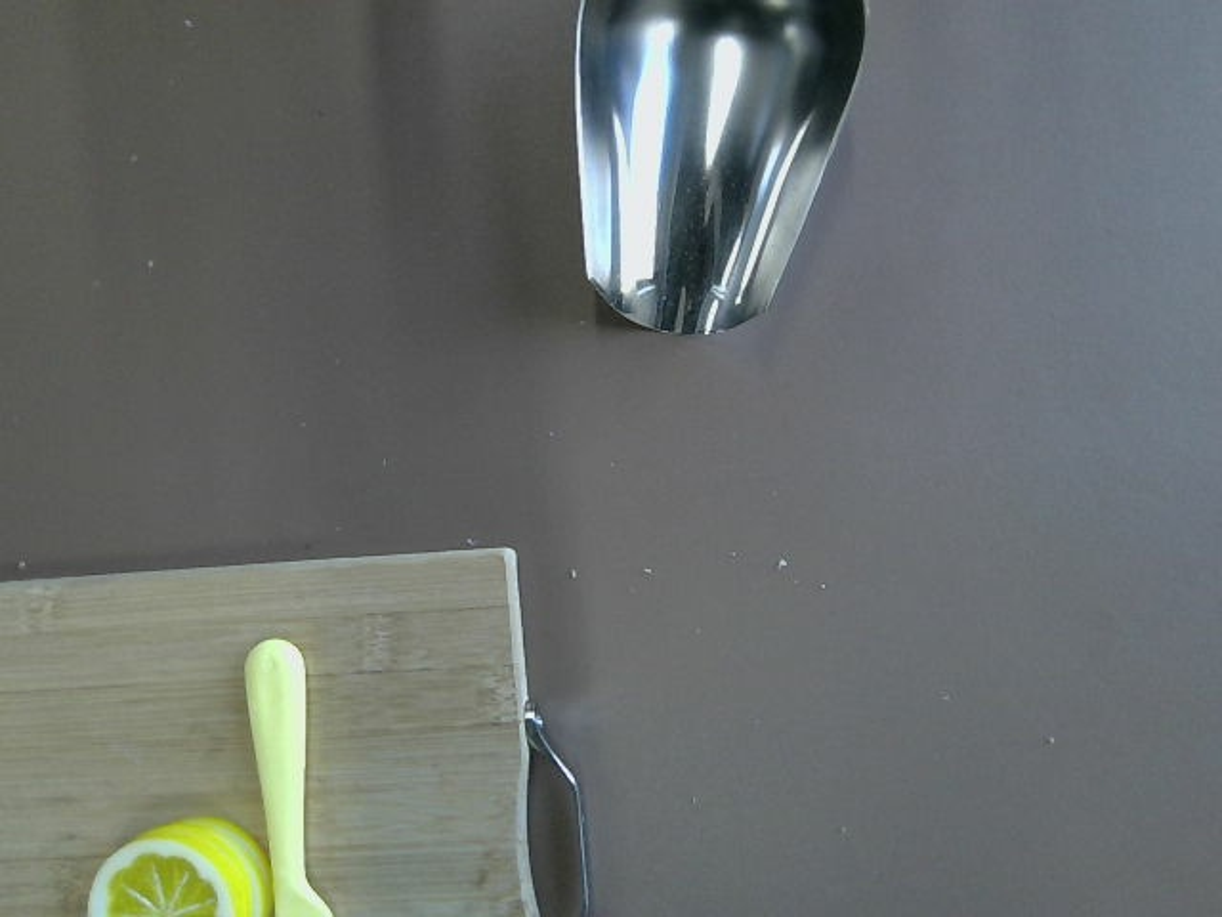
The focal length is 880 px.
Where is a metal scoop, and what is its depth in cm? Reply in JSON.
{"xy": [711, 100], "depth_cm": 31.0}
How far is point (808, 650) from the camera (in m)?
0.340
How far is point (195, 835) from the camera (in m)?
0.330
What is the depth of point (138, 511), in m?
0.357
